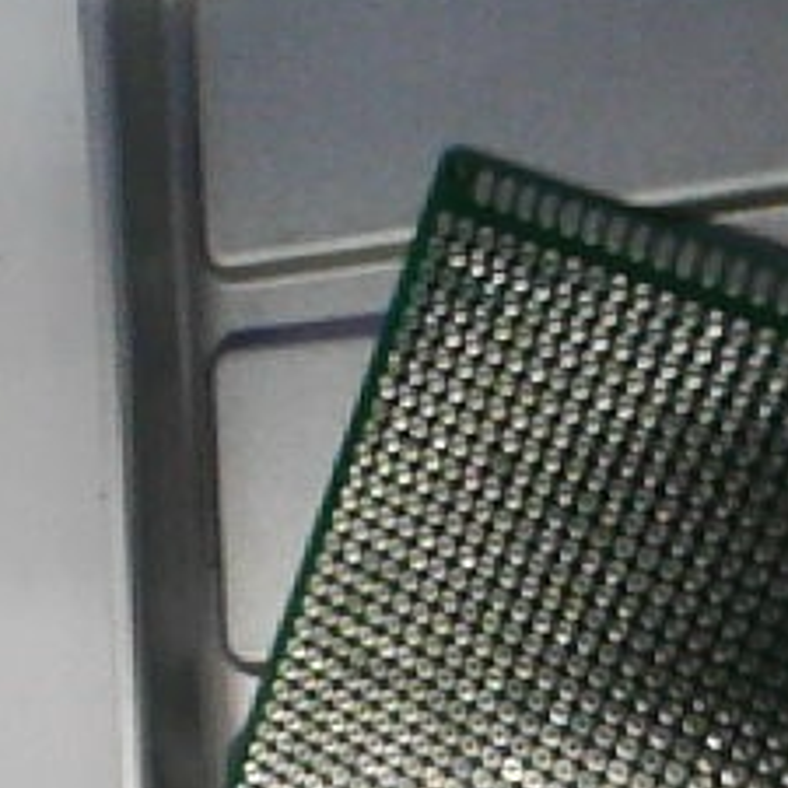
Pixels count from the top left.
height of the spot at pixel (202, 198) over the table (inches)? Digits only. 0.0
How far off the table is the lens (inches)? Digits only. 6.3
